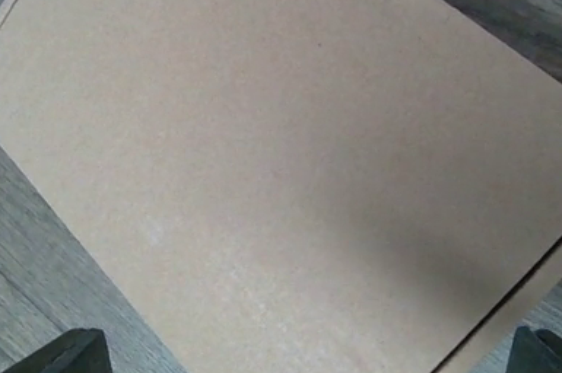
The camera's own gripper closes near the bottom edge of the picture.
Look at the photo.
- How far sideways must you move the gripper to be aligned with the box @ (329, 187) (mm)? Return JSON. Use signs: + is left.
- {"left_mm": -6}
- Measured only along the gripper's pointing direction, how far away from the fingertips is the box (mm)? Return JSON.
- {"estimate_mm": 69}
